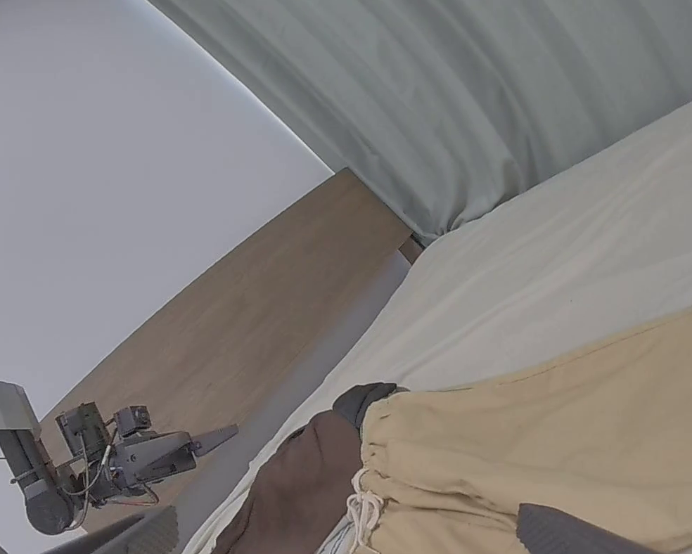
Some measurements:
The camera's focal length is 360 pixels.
<question>How far apart are pixel column 505, row 175 and pixel column 633, row 481 in real space, point to point? Roughly is fine.</question>
<answer>110 cm</answer>
<question>Is pixel column 389, row 91 in front of pixel column 581, row 295, as seen from the camera? Write 1 for yes and 0 for no.</question>
<answer>0</answer>
<question>Looking at this photo, is pixel column 577, row 379 or pixel column 352, row 258 farther from where the picture was taken?</question>
<answer>Pixel column 352, row 258</answer>
